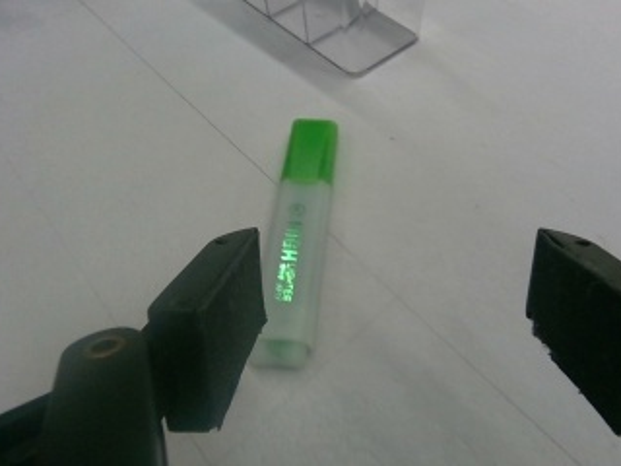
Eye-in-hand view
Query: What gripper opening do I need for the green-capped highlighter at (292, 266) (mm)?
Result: Close to 23 mm.
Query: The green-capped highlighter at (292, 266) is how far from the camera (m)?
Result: Maybe 0.169 m.
